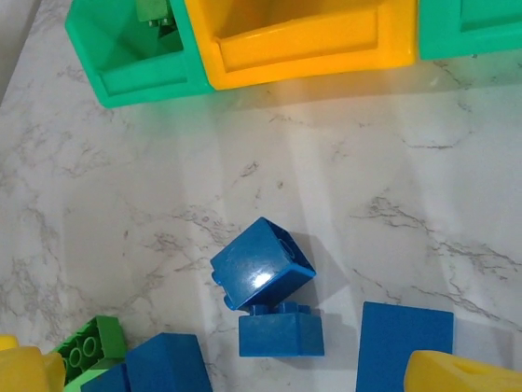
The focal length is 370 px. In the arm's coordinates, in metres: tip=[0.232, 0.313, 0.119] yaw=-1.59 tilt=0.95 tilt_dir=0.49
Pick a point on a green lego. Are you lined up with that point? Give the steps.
Green lego: at (91, 348)
Where the gripper would land if lowered vertically: (352, 368)
Offset right in the picture ≈ -0.173 m
Offset up in the picture ≈ 0.012 m
Picture right, in the arm's axes = (cos(yaw), sin(yaw)) = (cos(-1.59), sin(-1.59)) = (-0.019, -1.000)
Picture up, in the arm's axes = (-sin(yaw), cos(yaw)) = (1.000, -0.019)
Move = offset right * picture right + offset up * picture up = -0.173 * (-0.019, -1.000) + 0.012 * (1.000, -0.019) = (0.015, 0.173) m
Target = tip + move = (0.232, 0.313) + (0.015, 0.173) = (0.247, 0.486) m
Distance to move = sqrt(0.015^2 + 0.173^2) = 0.174 m
Lined up (within 0.02 m)? 0.174 >= 0.02, so no
